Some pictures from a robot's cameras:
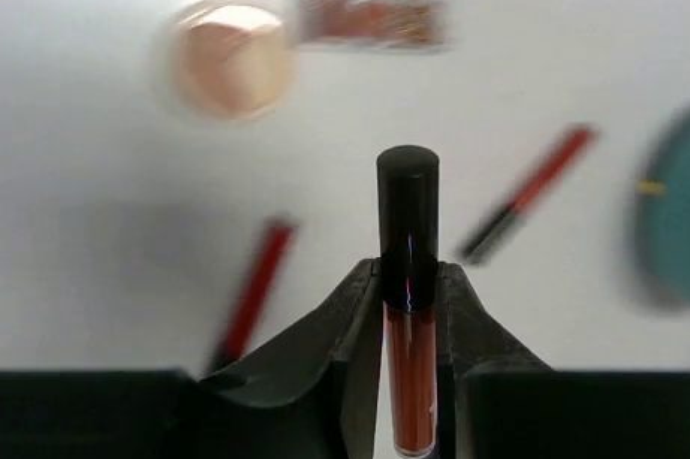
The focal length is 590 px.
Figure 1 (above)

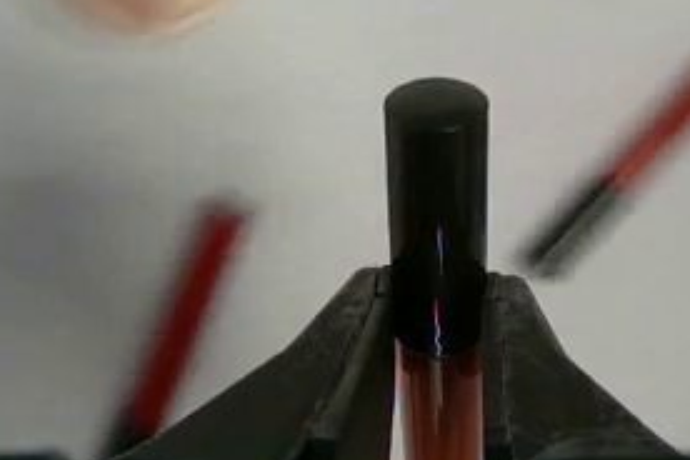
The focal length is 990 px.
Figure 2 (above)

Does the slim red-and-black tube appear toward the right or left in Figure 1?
Right.
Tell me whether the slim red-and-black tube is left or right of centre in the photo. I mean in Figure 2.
Right.
